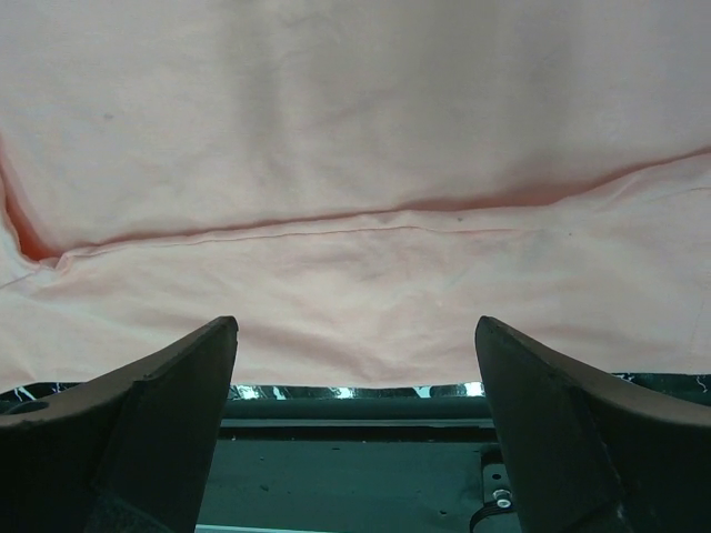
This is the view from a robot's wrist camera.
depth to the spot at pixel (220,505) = 39.7 centimeters.
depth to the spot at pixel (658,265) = 22.5 centimeters.
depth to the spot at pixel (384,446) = 32.6 centimeters.
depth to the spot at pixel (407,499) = 35.0 centimeters.
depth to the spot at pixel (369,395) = 30.4 centimeters.
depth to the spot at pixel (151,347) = 31.2 centimeters.
